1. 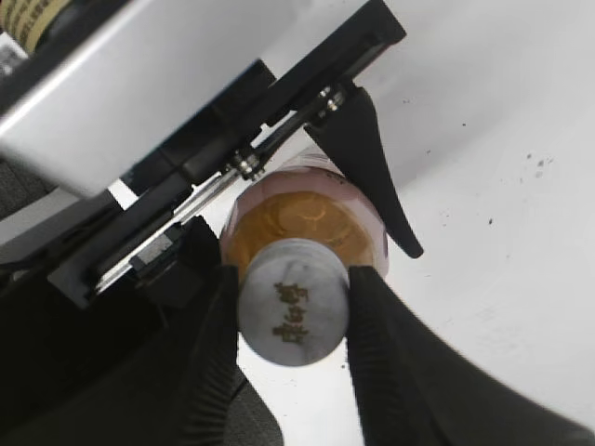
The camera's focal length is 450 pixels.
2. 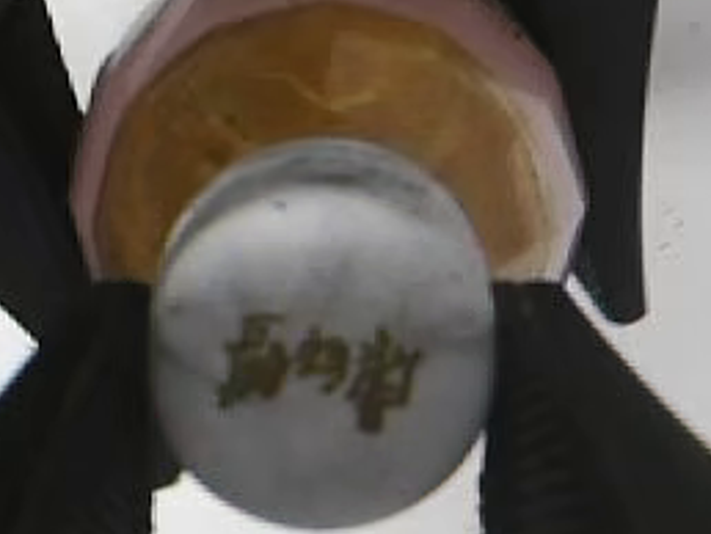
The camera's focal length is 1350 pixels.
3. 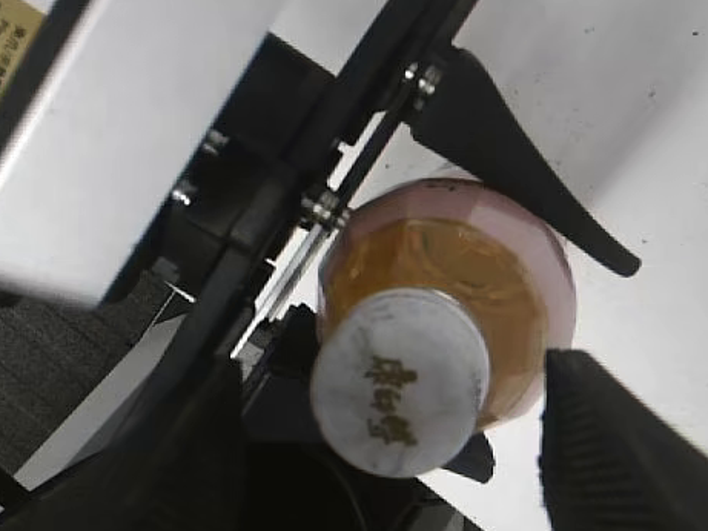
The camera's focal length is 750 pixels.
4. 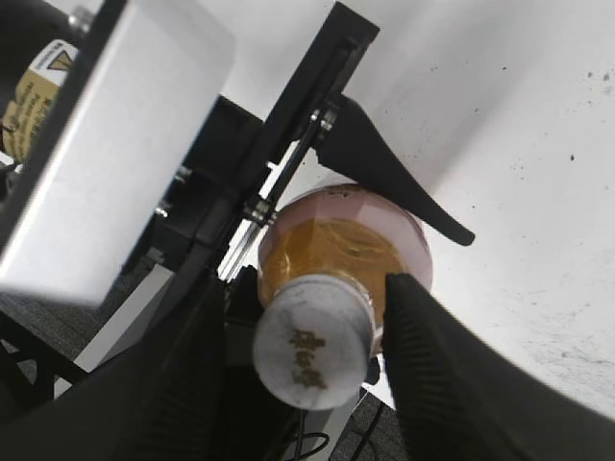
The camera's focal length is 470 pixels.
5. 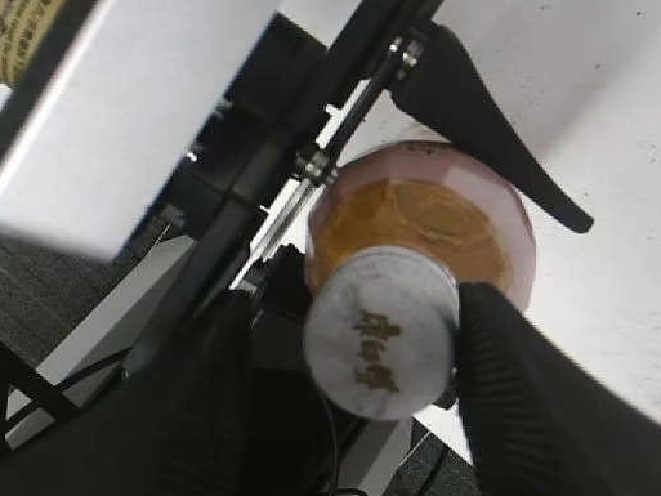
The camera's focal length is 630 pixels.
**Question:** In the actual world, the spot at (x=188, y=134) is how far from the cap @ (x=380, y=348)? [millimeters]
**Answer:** 53 mm.

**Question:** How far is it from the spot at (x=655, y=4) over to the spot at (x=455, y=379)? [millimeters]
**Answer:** 249 mm.

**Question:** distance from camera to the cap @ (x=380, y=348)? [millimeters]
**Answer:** 121 mm.

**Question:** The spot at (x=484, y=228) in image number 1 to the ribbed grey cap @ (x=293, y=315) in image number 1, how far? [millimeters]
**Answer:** 247 mm.

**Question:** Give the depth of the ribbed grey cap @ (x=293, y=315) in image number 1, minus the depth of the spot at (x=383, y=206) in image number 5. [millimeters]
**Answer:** -43 mm.

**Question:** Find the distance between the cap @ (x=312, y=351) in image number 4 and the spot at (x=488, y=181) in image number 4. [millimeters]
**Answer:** 231 mm.

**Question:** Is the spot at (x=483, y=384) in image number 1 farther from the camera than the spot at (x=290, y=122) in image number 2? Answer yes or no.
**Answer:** No.

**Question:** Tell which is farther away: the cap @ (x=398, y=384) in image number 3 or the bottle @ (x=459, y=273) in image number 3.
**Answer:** The bottle.

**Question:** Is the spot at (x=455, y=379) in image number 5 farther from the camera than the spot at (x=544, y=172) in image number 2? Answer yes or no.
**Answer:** No.

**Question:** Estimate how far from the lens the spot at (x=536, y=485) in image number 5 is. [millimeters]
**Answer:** 76 mm.

